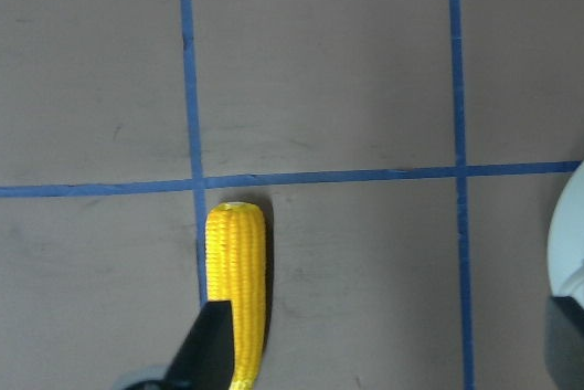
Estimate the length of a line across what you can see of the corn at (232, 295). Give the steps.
True size ≈ 4.8 cm
Opposite edges: (207, 296), (265, 295)
Size in the image = √((265 - 207)² + (296 - 295)²) = 58 px
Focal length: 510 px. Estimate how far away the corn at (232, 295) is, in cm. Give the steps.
Depth = focal length × true size / size in the image = 510 × 4.8 / 58 = 42.2 cm
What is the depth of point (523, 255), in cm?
47.0
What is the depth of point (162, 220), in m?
0.467
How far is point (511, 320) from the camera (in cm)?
47.3
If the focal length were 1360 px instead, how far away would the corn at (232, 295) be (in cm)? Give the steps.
Depth = focal length × true size / size in the image = 1360 × 4.8 / 58 = 112.6 cm
